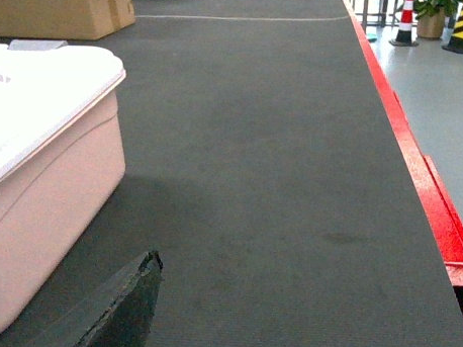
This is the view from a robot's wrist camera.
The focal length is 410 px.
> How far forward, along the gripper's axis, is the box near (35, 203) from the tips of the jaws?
About 7.4in, forward only.
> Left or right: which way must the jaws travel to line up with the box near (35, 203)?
Confirmed: left.
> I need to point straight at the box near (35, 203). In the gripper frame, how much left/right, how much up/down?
Shift 8.3in to the left and 4.5in down.
